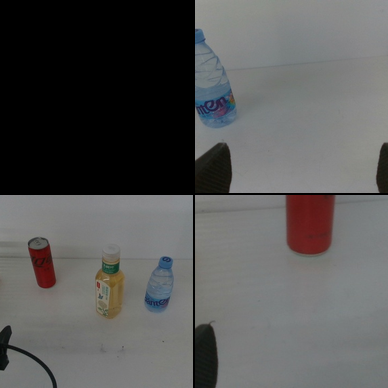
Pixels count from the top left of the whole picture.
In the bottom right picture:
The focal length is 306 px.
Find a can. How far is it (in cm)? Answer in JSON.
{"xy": [311, 199], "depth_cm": 31.6}
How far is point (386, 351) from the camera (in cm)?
25.2
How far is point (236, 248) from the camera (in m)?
0.388
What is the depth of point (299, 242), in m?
0.357
